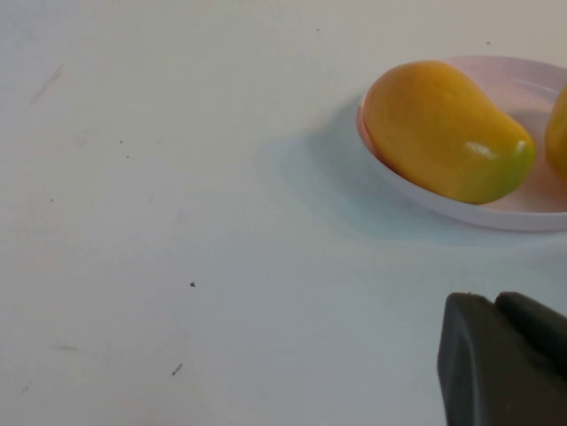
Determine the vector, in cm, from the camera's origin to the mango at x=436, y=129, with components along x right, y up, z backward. (8.3, 4.8, -28.6)
